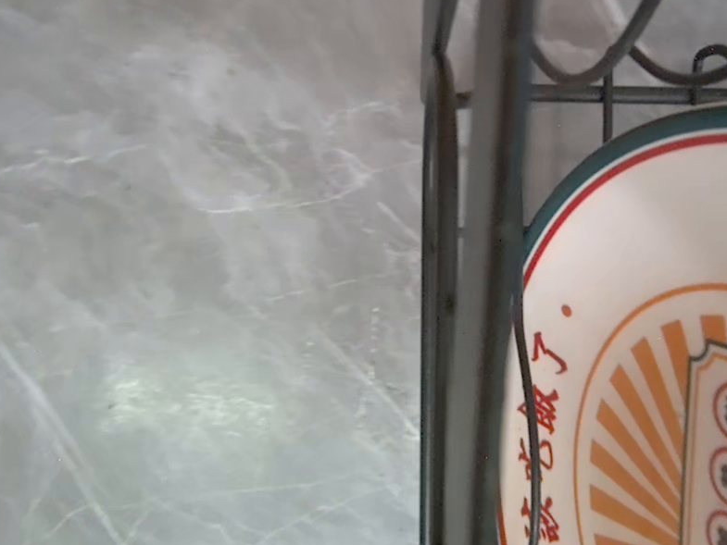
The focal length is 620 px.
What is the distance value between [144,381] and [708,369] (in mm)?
159

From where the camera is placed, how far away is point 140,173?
0.633ft

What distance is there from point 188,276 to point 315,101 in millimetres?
62

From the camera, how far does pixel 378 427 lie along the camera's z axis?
8.02 inches

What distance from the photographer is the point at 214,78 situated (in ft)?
0.618

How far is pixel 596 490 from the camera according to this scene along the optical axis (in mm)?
144

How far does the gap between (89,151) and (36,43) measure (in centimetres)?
3.1

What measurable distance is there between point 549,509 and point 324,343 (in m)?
0.081

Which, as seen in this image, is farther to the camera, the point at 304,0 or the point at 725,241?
the point at 304,0

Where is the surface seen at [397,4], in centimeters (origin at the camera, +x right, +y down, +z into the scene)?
(1.1, -7.6, 18.4)

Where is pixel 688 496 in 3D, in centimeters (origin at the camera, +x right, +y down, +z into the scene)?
(6.7, 4.3, 12.2)

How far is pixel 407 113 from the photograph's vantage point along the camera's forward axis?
189 millimetres

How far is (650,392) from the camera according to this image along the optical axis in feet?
0.423

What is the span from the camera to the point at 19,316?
0.654 feet

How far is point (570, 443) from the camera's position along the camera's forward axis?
0.149m

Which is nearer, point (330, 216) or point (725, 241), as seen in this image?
point (725, 241)

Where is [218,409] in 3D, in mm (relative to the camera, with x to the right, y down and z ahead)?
(-44, 39, 203)

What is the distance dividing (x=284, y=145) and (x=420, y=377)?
8.0 centimetres

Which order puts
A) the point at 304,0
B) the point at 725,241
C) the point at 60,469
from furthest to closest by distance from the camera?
the point at 60,469
the point at 304,0
the point at 725,241

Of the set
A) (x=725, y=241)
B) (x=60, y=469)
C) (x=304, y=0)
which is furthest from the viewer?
(x=60, y=469)

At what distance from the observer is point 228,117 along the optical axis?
0.623 feet

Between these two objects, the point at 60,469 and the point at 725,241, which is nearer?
the point at 725,241

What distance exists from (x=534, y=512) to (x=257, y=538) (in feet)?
0.310
